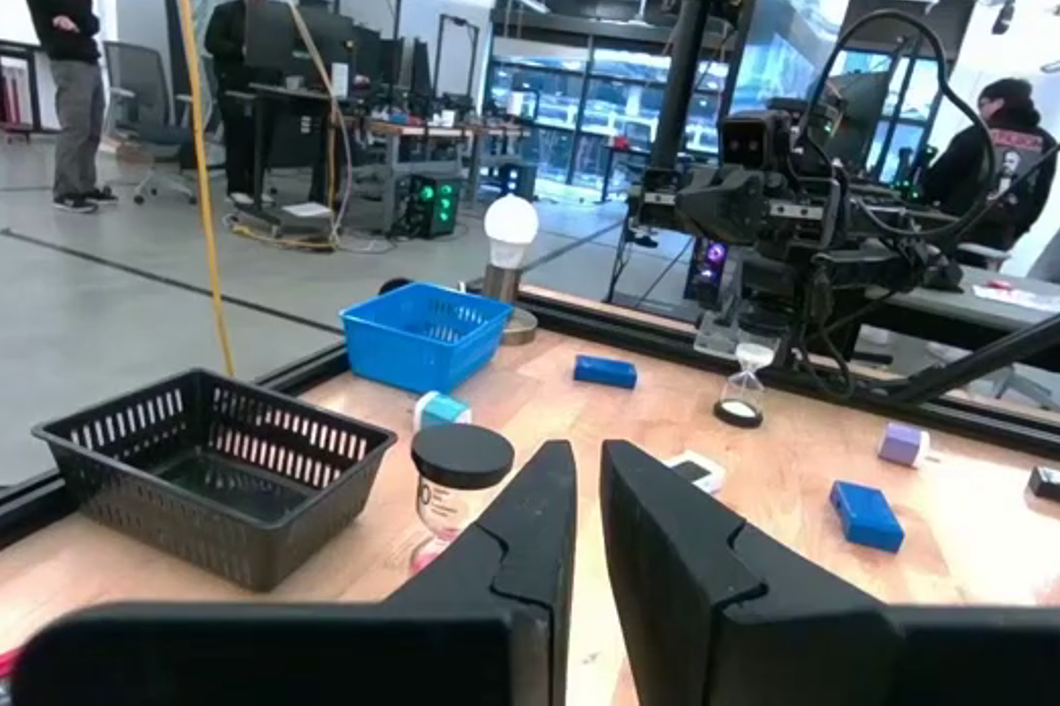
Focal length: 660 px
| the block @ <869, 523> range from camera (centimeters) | 44.2 |
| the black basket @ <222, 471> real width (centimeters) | 15.5 |
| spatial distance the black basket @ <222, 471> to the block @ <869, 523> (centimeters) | 42.5 |
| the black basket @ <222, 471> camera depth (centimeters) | 41.2 |
